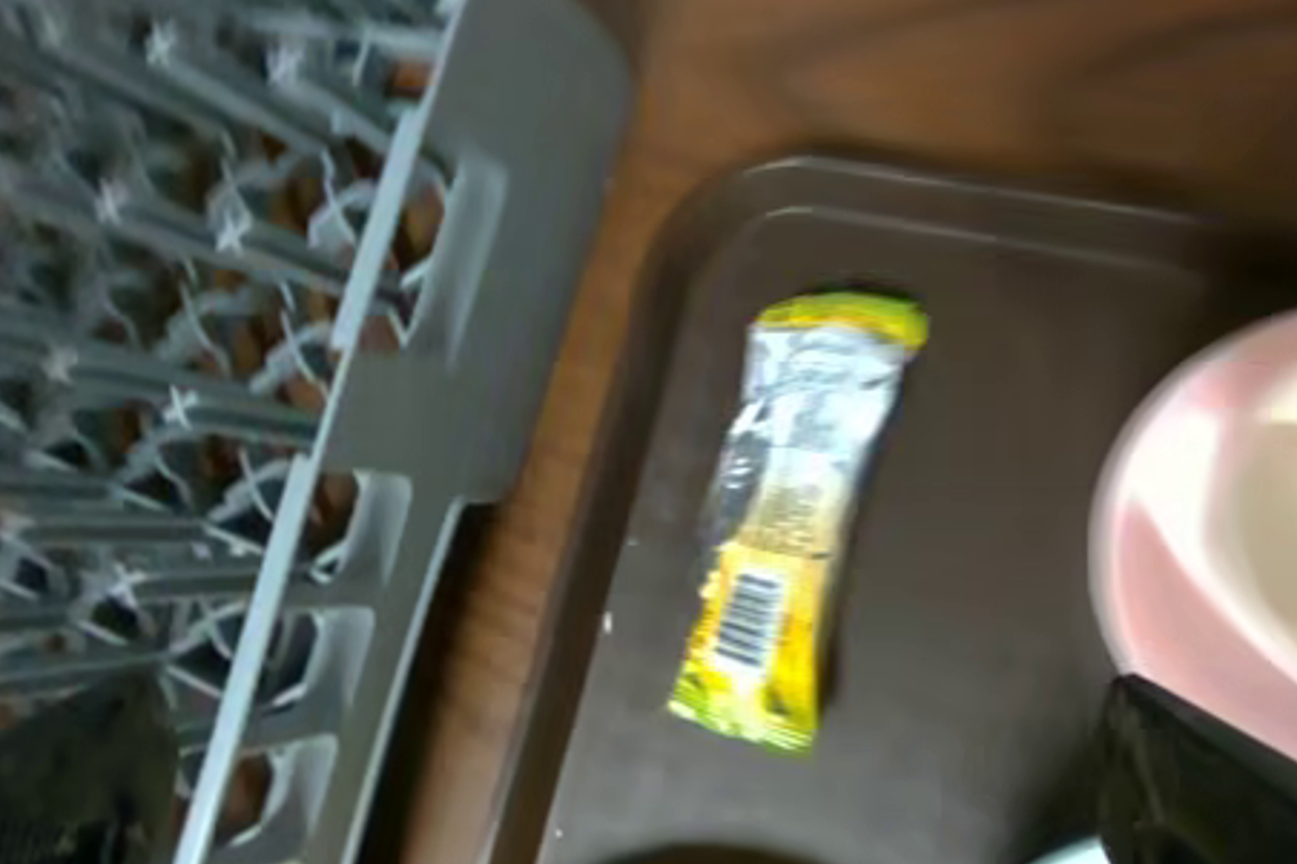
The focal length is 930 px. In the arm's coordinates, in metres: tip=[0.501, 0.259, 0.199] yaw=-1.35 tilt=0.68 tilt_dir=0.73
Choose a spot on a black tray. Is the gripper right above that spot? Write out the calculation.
Black tray: at (868, 836)
Spot straight below the gripper: (866, 631)
Gap right in the picture: about -0.001 m
Gap up in the picture: about -0.059 m
Picture right, in the arm's axes = (cos(yaw), sin(yaw)) = (cos(-1.35), sin(-1.35)) = (0.219, -0.976)
Picture up, in the arm's axes = (-sin(yaw), cos(yaw)) = (0.976, 0.219)
Move = gap right * picture right + gap up * picture up = -0.001 * (0.219, -0.976) + (-0.059) * (0.976, 0.219) = (-0.058, -0.012) m
New position = tip + move = (0.501, 0.259) + (-0.058, -0.012) = (0.443, 0.247) m
Distance to move = sqrt((-0.058)^2 + (-0.012)^2) = 0.059 m
Lined up (within 0.02 m)? 0.059 >= 0.02, so no
